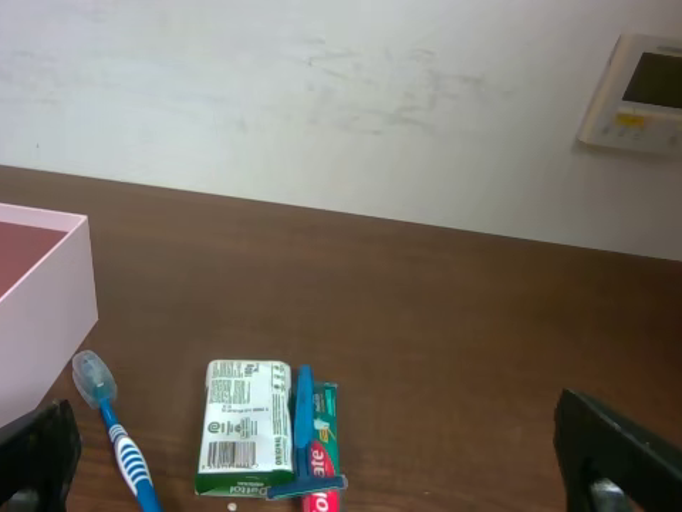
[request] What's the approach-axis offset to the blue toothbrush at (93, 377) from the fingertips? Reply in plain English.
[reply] The remaining forward travel before the fingers are even with the blue toothbrush at (93, 377) is 15.9 cm.
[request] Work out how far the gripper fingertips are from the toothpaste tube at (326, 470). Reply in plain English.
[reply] The gap between the jaw tips and the toothpaste tube at (326, 470) is about 17.7 cm.
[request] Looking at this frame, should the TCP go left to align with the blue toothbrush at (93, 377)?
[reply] Yep
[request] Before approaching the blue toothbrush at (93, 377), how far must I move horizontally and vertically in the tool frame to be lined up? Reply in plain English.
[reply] To center the blue toothbrush at (93, 377) on the tool axis, the gripper moves 13.1 cm left and 12.0 cm down.
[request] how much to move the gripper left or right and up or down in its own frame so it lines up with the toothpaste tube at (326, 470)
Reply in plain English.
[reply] Aligning the claw with the toothpaste tube at (326, 470) in the end effector's frame takes 1.4 cm right and 13.9 cm down.
